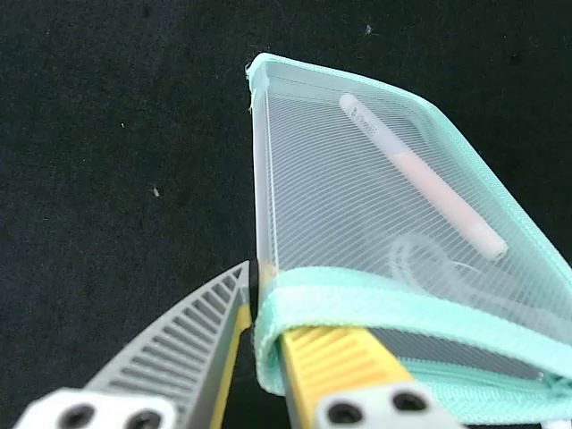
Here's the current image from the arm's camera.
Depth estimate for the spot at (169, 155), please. approx. 260 mm
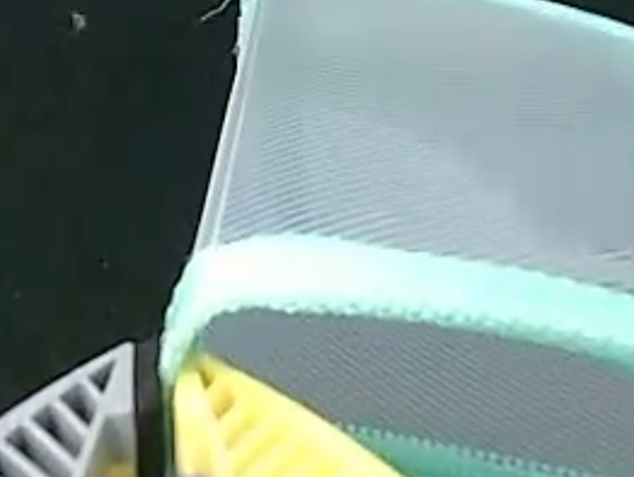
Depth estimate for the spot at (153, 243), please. approx. 266 mm
